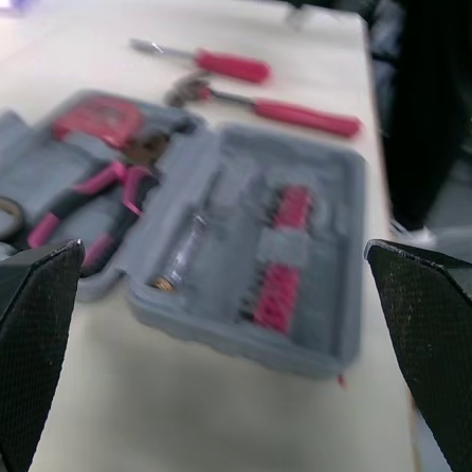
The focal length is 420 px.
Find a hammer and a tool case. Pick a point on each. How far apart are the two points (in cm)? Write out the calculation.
Hammer: pixel (192, 89), depth ≈ 41.9 cm
Tool case: pixel (267, 293), depth ≈ 22.1 cm
Offset in the image plane ≈ 17.2 cm
Depth offset = 41.9 - 22.1 = 19.8 cm
Straight-line distance = √(offset in the image plane² + depth offset²) = √(17.2² + 19.8²) = 26.2 cm
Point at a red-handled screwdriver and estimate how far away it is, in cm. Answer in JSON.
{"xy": [248, 69], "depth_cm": 45.2}
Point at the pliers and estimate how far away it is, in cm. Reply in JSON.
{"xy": [133, 171], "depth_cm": 29.0}
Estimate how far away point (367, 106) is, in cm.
43.2
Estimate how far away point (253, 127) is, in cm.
35.1
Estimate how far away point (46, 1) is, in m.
0.63
